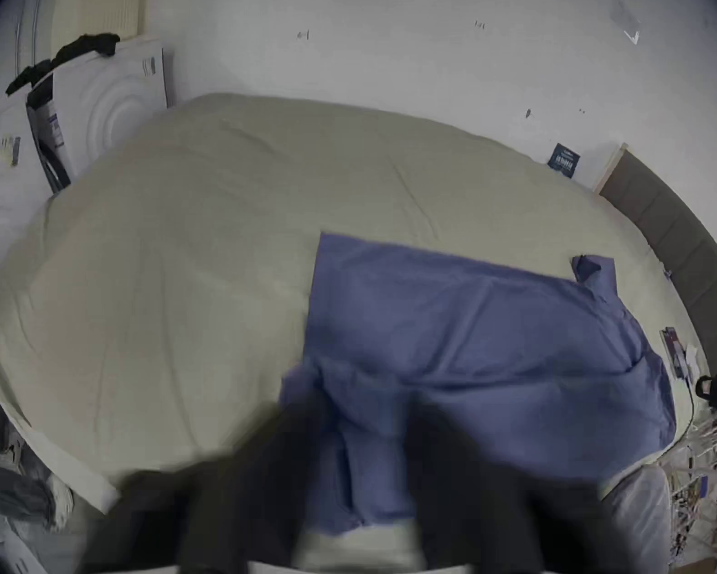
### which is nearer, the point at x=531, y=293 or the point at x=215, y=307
the point at x=215, y=307

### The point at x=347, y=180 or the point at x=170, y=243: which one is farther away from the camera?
the point at x=347, y=180

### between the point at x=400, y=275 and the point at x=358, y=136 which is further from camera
the point at x=358, y=136

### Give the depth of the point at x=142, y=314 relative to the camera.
0.216 m

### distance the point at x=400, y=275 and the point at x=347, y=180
0.215 m

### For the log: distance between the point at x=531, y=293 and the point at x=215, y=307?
0.388 m

